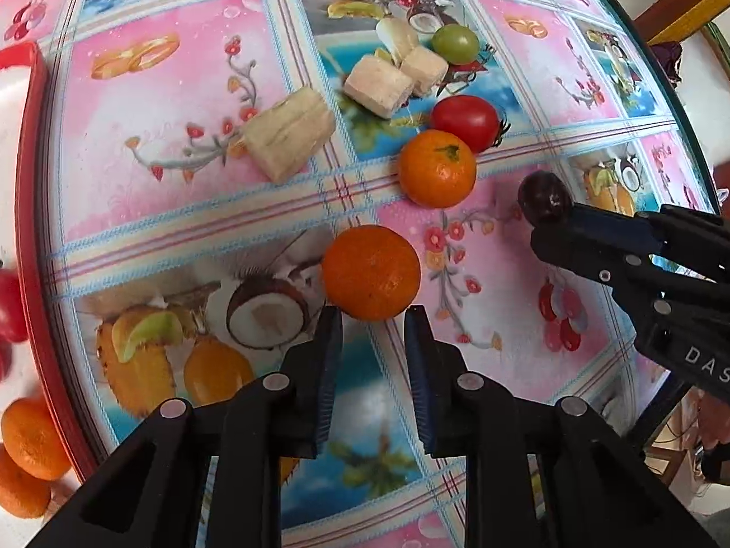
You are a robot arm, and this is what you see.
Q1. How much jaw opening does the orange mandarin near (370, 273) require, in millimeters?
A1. about 33 mm

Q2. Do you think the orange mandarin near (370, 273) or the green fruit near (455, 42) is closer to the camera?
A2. the orange mandarin

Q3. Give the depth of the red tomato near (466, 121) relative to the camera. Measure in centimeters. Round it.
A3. about 15 cm

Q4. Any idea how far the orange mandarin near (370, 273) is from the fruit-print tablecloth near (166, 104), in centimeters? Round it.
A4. about 13 cm

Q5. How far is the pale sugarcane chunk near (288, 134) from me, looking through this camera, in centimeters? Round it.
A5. about 12 cm

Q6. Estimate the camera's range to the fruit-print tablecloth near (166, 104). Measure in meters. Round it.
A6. about 0.14 m

